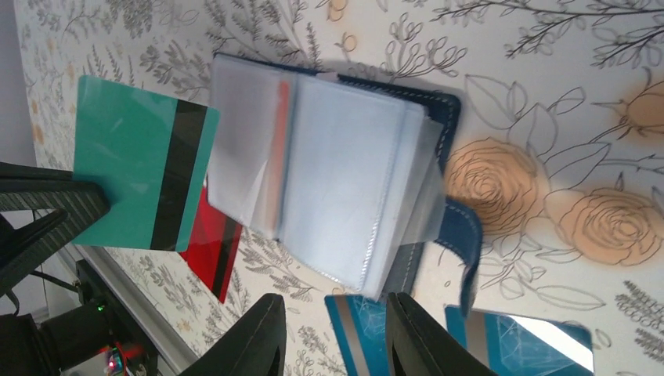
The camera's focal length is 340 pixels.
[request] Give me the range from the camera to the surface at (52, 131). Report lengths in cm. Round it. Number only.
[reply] 44
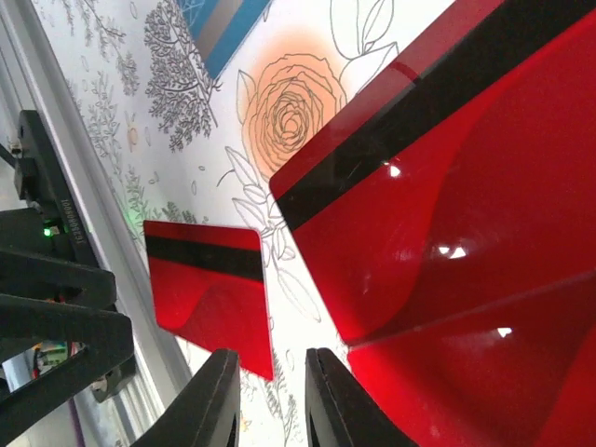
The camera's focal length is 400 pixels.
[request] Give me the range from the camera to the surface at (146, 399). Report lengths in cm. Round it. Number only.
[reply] 21
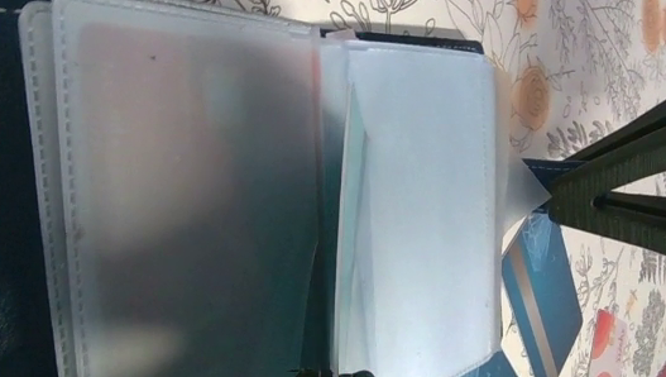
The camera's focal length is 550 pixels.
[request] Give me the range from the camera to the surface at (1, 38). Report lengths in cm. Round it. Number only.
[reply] 9
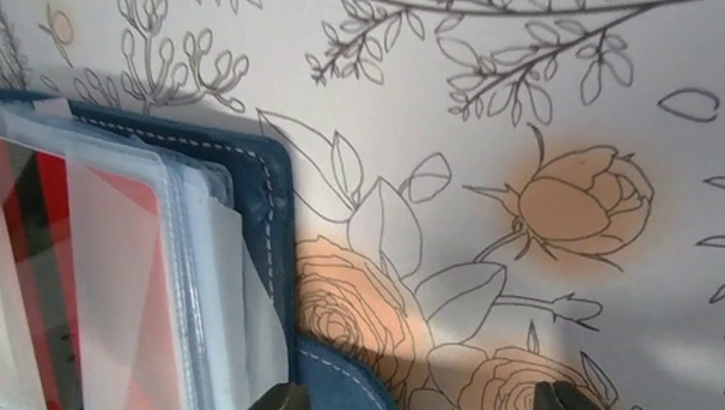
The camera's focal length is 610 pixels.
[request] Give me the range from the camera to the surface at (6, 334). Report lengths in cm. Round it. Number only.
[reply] 17
